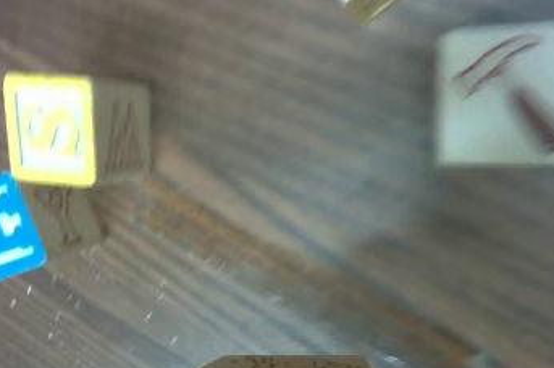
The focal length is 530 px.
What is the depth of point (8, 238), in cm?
16.6
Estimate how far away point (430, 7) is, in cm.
14.4
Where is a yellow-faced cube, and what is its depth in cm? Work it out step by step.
Pixel: (75, 117)
Endpoints: (7, 129), (147, 129)
Size in pixels = 147 − 7 = 140 px
Physical size ≈ 4.1 cm
Distance = focal length × physical size ÷ size in pixels = 530 × 4.1 ÷ 140 = 15.5 cm
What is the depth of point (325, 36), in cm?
15.4
